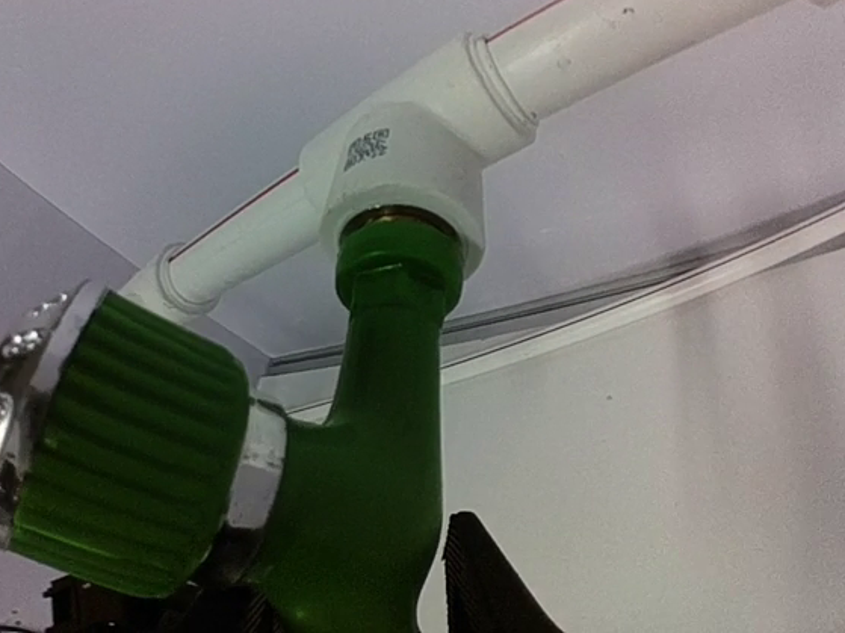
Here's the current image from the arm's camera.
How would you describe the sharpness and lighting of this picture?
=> Dim, grainy and slightly soft
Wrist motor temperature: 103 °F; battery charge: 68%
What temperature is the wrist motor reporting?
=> The wrist motor is reporting 103 °F.
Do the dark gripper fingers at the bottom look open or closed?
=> Apparently open
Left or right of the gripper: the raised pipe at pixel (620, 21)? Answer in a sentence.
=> I'm going with right.
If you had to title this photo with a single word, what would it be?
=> Plumbing
